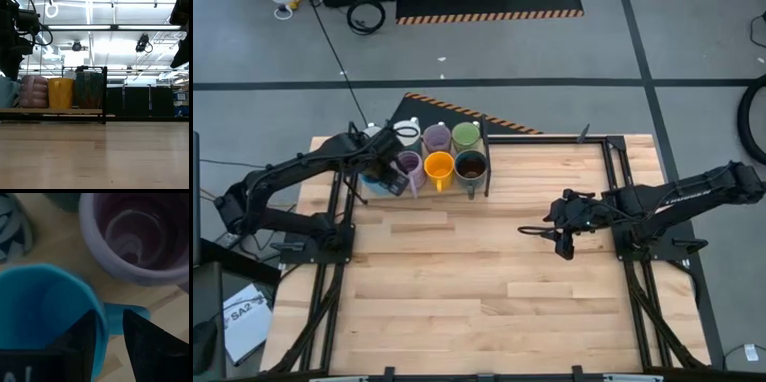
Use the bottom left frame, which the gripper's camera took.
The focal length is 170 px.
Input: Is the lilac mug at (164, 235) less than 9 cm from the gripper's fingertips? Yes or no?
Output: no
